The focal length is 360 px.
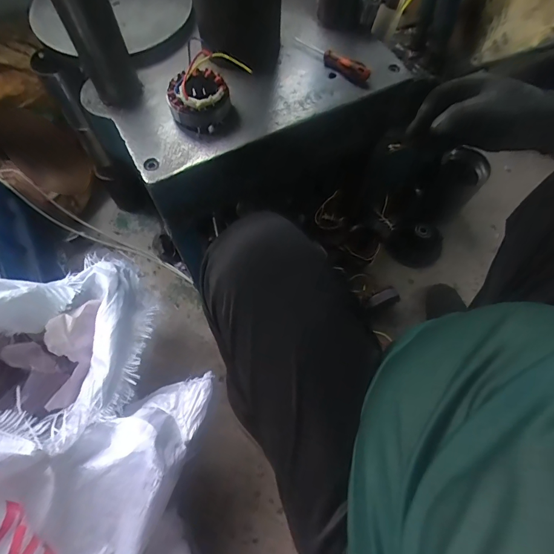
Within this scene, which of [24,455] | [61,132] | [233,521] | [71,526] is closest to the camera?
[24,455]

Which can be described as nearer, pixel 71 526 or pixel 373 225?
pixel 71 526

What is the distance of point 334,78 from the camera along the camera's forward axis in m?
0.585

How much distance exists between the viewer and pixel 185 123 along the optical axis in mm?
517

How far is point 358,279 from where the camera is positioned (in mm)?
897

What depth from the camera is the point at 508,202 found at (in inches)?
38.16

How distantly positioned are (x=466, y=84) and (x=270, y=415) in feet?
1.425

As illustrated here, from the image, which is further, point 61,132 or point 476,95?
point 61,132

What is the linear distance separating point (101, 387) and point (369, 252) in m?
0.663

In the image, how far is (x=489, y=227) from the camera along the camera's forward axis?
101.9 cm

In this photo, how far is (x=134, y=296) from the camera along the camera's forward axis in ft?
2.231

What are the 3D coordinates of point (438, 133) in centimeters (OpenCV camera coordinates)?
(19.6, -17.4, 43.6)

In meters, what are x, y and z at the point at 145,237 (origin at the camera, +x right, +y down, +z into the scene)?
(-0.354, -0.105, 0.965)

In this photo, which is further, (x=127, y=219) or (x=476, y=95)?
(x=127, y=219)

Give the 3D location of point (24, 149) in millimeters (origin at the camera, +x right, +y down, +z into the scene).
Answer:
(-615, -310, 874)

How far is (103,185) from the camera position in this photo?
3.206 feet

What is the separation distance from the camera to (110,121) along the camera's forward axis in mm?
535

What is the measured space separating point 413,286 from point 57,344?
2.643ft

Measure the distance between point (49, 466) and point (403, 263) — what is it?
2.768 feet

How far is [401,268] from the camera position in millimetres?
952

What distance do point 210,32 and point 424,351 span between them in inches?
22.43

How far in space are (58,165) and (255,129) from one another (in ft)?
2.120

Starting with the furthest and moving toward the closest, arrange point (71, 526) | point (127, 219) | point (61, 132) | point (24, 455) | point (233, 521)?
point (127, 219)
point (61, 132)
point (233, 521)
point (71, 526)
point (24, 455)
